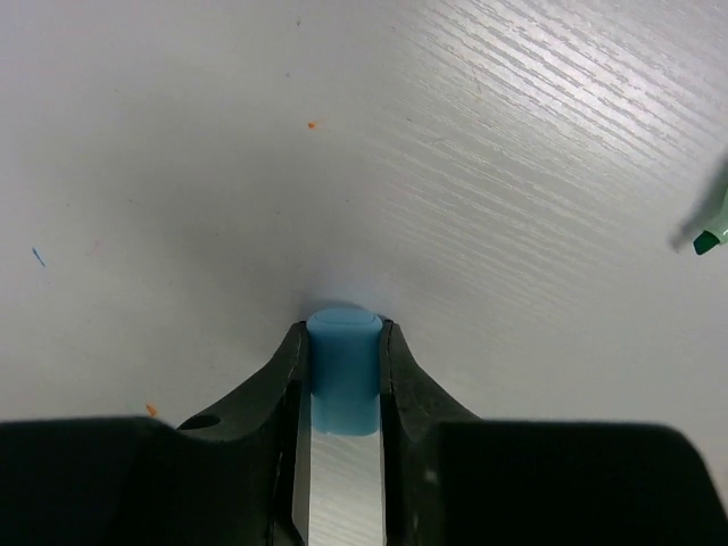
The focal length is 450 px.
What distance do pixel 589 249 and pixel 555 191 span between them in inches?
0.88

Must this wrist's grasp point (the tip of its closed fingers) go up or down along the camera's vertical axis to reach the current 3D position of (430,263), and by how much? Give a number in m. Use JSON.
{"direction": "up", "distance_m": 0.023}

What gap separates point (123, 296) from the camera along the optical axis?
5.81 inches

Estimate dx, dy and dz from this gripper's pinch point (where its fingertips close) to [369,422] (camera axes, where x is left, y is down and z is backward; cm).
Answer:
(-0.6, 2.6, 1.0)

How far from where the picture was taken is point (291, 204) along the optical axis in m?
0.138

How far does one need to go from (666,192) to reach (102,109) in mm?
170

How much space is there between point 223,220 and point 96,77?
0.053 m

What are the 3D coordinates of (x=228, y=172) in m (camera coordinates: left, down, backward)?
(0.042, -0.031, -0.135)

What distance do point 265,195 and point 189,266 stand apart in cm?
3.5

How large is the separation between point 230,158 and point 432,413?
9.7 centimetres

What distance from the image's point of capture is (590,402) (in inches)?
6.21

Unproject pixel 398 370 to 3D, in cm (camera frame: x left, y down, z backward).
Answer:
(-0.7, 2.1, -10.2)

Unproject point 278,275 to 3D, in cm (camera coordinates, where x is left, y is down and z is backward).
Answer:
(2.8, 0.0, -14.5)

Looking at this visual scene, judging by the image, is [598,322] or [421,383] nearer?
[421,383]

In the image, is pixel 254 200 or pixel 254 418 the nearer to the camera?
pixel 254 418

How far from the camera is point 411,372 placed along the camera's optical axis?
0.329 ft

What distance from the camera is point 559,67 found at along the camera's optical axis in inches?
4.94

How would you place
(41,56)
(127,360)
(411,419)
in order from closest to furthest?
(411,419) < (41,56) < (127,360)

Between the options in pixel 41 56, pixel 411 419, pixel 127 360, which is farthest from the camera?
pixel 127 360

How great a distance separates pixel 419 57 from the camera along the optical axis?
125 mm

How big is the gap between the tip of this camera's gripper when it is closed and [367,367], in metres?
0.018

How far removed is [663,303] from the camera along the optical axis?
5.76 inches

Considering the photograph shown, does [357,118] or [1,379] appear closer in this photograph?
[357,118]

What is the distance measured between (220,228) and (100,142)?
0.139 ft

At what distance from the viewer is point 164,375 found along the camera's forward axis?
15.6cm

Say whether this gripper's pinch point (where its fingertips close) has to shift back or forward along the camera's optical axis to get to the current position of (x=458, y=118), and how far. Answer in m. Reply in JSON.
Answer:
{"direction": "back", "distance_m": 0.019}

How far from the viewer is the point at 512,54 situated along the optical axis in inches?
4.91
